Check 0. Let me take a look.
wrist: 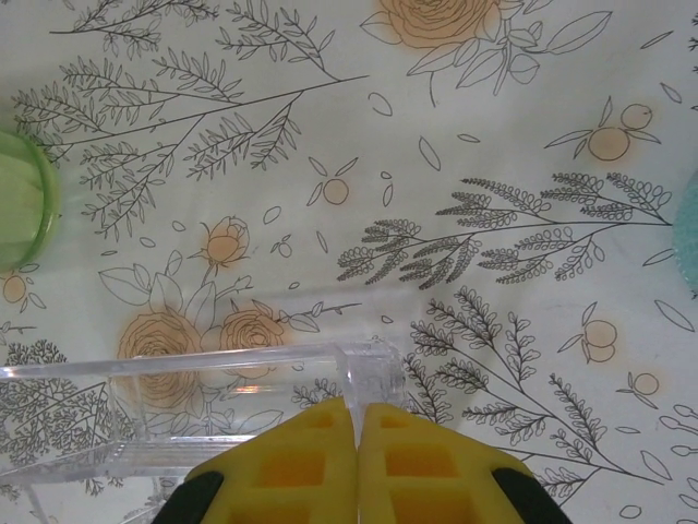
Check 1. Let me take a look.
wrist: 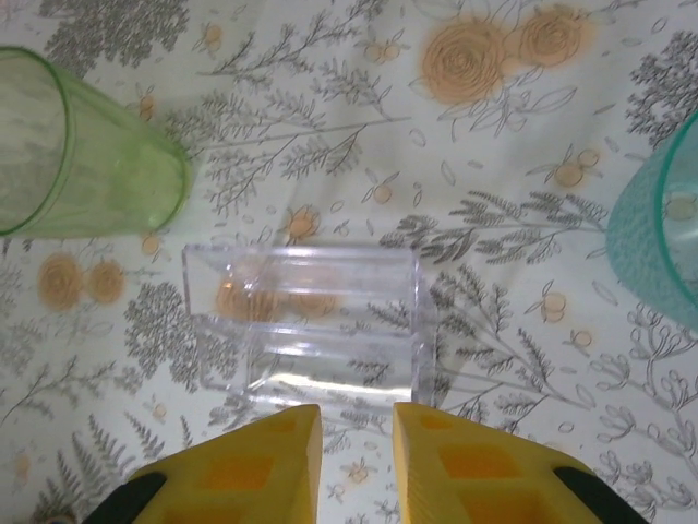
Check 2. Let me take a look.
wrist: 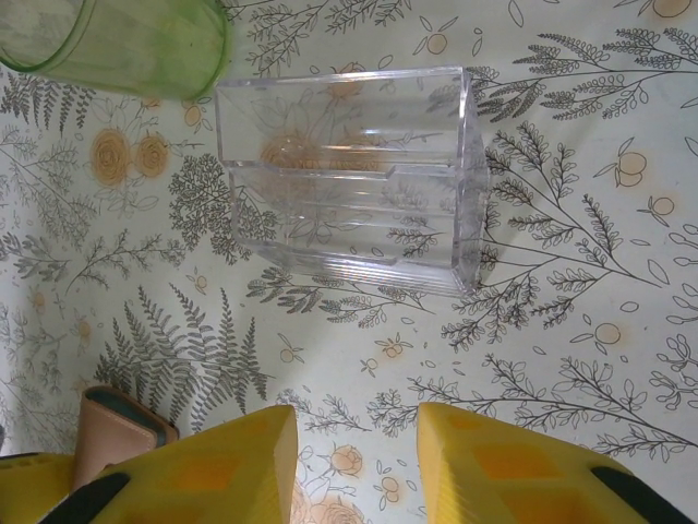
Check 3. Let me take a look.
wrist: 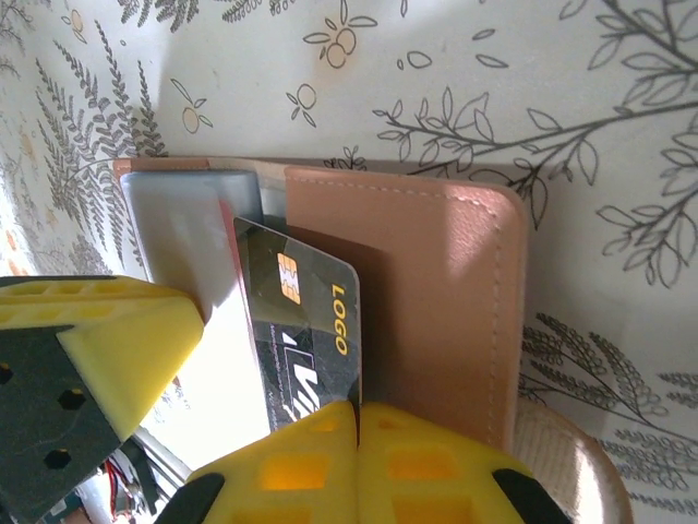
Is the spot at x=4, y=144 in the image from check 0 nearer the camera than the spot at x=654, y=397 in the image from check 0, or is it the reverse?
the spot at x=654, y=397 in the image from check 0
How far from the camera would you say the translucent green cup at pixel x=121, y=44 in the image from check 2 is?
roughly 18.4 cm
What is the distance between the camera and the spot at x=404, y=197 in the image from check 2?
roughly 20.8 cm
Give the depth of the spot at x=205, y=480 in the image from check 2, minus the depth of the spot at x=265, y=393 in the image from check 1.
-16.8 cm
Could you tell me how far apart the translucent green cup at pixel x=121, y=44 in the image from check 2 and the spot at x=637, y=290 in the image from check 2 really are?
roughly 24.1 cm
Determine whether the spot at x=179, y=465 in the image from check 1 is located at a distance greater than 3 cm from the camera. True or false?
true
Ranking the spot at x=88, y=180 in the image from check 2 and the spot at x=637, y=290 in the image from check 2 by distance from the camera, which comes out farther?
the spot at x=88, y=180 in the image from check 2
